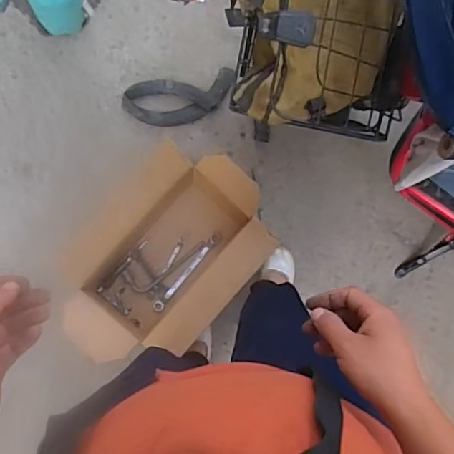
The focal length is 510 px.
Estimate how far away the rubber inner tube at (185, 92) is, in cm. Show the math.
Edges: (121, 103), (232, 84)
True span ≈ 31.5 cm
Apparent span = √((232 - 121)² + (103 - 84)²) = 113 px
Distance = focal length × true span / apparent span = 510 × 31.5 / 113 = 142.2 cm
